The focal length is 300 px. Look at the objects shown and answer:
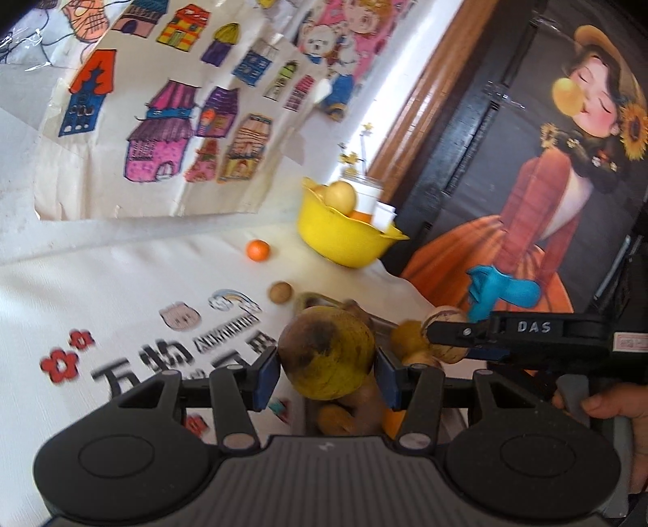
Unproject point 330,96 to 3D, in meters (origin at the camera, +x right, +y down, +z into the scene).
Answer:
(0.008, -0.317, 0.448)

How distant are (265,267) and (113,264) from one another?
20.5 cm

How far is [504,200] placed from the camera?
2.344 feet

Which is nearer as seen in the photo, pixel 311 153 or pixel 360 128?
pixel 311 153

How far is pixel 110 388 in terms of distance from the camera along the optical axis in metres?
0.153

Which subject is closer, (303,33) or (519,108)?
(303,33)

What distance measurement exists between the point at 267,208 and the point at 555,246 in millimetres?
796

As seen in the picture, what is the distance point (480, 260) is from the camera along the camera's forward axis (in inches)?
30.87

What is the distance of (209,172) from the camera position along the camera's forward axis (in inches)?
13.32

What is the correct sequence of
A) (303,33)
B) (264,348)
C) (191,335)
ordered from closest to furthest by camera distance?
(191,335) < (264,348) < (303,33)

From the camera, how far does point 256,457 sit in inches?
2.12

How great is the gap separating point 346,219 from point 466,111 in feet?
1.874

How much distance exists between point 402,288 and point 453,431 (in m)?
0.362

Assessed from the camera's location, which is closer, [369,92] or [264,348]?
[264,348]

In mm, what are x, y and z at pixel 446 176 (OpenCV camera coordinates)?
(334, -292, 754)

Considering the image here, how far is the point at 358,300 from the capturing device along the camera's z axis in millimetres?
460

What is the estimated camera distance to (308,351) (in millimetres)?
122

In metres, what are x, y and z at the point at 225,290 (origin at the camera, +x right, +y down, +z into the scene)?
(-0.110, 0.011, 0.319)

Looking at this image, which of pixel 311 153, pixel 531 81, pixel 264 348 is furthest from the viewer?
pixel 531 81

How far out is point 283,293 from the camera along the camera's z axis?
1.125 feet

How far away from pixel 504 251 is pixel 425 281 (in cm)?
25.6

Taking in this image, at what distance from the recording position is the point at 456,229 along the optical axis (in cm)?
78.5

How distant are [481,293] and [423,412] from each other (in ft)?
2.803
